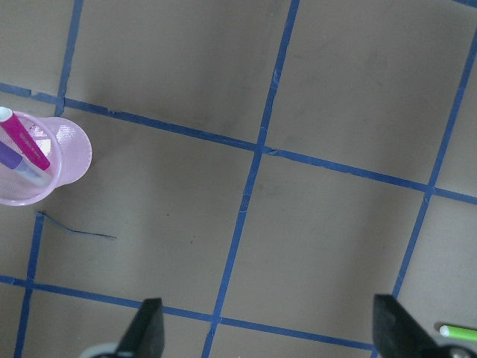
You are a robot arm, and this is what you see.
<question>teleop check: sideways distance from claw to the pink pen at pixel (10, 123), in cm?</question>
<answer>Left 21.6 cm.</answer>
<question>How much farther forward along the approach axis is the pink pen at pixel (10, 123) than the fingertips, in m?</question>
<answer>0.157 m.</answer>
